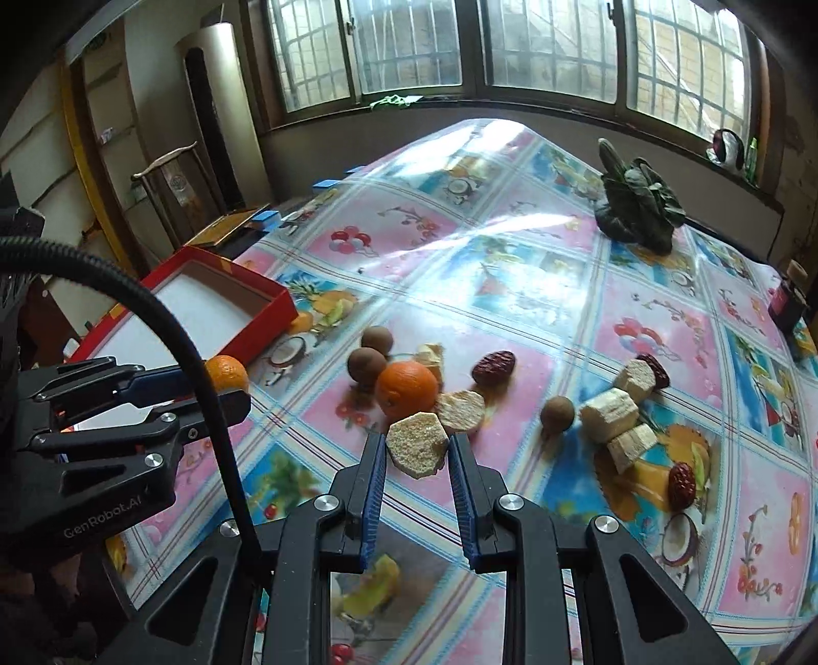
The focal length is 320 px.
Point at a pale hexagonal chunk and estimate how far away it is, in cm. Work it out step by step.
Pixel: (415, 439)
Edge pixels: (407, 417), (430, 475)
Size in the image = √((430 - 407)² + (475 - 417)²) = 62 px
True size ≈ 2.4 cm
Depth = focal length × true size / size in the image = 320 × 2.4 / 62 = 12.4 cm
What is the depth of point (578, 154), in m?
0.87
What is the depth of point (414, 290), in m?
0.27
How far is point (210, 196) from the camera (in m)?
1.32
